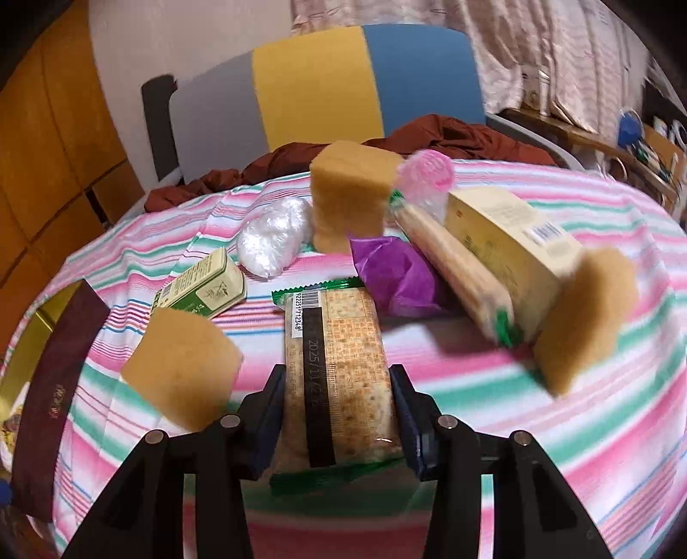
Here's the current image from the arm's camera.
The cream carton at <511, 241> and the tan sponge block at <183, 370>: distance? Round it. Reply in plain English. About 7 inches.
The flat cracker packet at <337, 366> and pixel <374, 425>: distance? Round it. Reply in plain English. About 1 inch.
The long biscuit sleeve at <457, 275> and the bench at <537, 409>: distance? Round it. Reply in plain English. About 3 inches.
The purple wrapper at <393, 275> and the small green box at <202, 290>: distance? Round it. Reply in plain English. About 5 inches.
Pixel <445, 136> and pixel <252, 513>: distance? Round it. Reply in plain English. About 24 inches.
